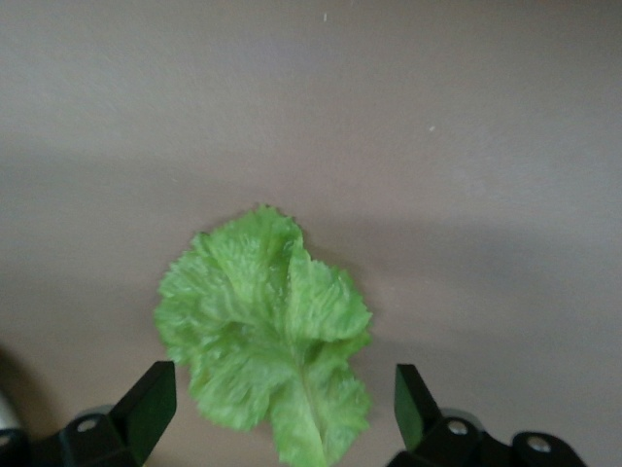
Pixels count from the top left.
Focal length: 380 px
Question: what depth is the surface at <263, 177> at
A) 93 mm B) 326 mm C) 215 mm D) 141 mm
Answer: C

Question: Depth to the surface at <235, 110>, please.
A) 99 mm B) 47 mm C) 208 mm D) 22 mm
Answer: C

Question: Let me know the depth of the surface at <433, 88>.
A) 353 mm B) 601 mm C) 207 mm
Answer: C

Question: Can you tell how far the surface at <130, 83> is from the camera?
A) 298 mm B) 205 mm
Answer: B

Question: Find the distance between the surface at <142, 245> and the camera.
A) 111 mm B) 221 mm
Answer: B

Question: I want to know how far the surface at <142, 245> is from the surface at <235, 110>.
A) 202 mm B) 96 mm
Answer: B

